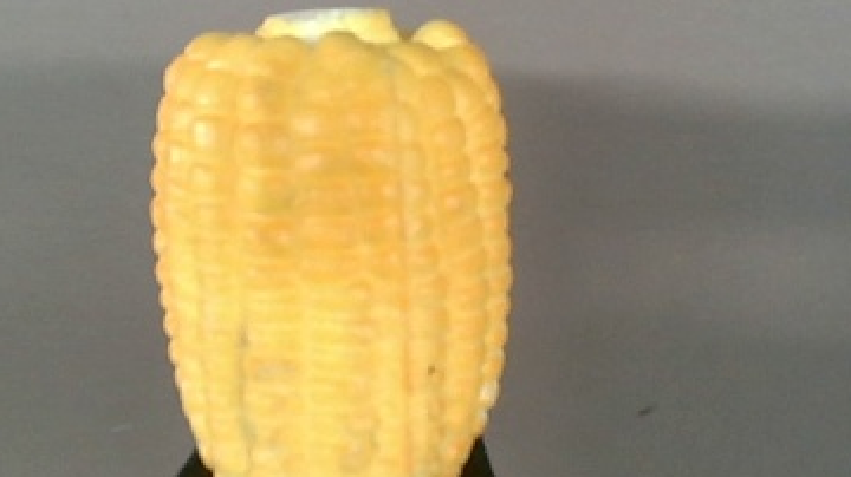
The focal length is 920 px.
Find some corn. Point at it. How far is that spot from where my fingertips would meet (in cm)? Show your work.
Where the fingertips would meet: at (354, 449), depth ≈ 16.4 cm
Corn: at (332, 161), depth ≈ 11.5 cm
Ahead = object depth − fingertip depth = 11.5 − 16.4 = -4.9 cm
Right of the fingertips ≈ 0.0 cm
Down from the fingertips ≈ -5.4 cm
Total distance = √(ahead² + right² + down²) = √((-4.9)² + 0.0² + (-5.4)²) = 7.3 cm
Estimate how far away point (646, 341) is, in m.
0.244
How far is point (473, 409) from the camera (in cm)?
12.7
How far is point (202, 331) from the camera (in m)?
0.120
